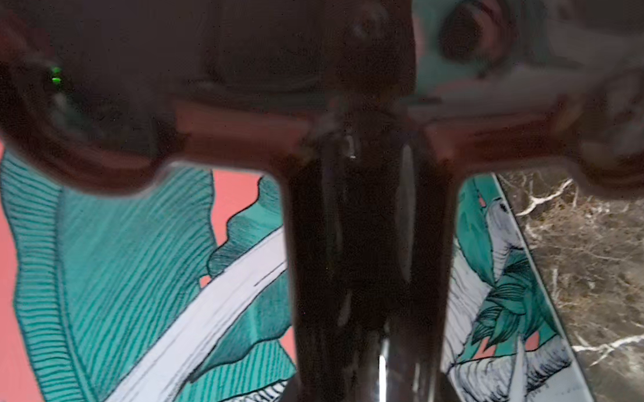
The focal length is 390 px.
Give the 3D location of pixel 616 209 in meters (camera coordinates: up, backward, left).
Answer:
(-0.007, -0.356, -0.292)

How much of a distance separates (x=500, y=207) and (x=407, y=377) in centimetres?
53.5

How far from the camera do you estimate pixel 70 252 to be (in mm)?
426

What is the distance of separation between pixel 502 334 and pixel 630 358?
14.7 cm

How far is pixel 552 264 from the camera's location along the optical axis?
0.452 meters

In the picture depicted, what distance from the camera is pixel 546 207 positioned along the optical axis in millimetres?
437

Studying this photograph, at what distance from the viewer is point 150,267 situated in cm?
43.8

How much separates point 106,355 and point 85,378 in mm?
22

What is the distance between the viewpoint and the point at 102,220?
0.441 m

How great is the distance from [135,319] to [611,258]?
48.6 centimetres

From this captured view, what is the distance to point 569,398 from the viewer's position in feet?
1.671

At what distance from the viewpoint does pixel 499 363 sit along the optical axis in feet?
1.632

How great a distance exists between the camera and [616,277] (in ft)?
1.240

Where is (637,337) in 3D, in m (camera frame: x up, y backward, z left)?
(-0.131, -0.376, -0.325)

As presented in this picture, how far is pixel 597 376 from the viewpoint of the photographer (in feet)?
1.435

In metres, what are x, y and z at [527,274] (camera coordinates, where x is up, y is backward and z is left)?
(-0.097, -0.539, -0.297)
